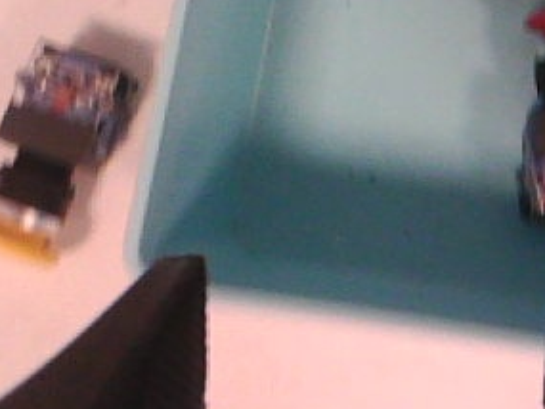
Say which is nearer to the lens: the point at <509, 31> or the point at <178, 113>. the point at <178, 113>
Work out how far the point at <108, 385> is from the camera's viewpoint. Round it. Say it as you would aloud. nine centimetres
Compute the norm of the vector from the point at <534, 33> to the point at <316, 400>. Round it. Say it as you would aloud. sixteen centimetres
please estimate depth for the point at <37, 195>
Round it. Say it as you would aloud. thirty-five centimetres
